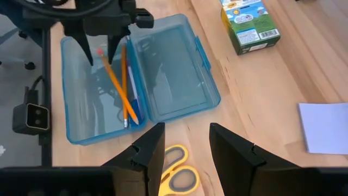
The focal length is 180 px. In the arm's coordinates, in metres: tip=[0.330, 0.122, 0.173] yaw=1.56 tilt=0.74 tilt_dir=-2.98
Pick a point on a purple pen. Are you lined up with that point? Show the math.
Purple pen: pixel (133, 89)
Spot straight below the gripper: (196, 151)
Error right in the picture ~ -0.111 m
Error up in the picture ~ 0.115 m
Picture right, in the arm's axes = (cos(yaw), sin(yaw)) = (cos(1.56), sin(1.56)) = (0.011, 1.000)
Picture up, in the arm's axes = (-sin(yaw), cos(yaw)) = (-1.000, 0.011)
Move = error right * picture right + error up * picture up = -0.111 * (0.011, 1.000) + 0.115 * (-1.000, 0.011) = (-0.116, -0.110) m
New position = tip + move = (0.330, 0.122) + (-0.116, -0.110) = (0.214, 0.012) m
Length of the move = sqrt((-0.116)**2 + (-0.110)**2) = 0.160 m
Lined up (within 0.02 m)? 0.160 >= 0.02, so no
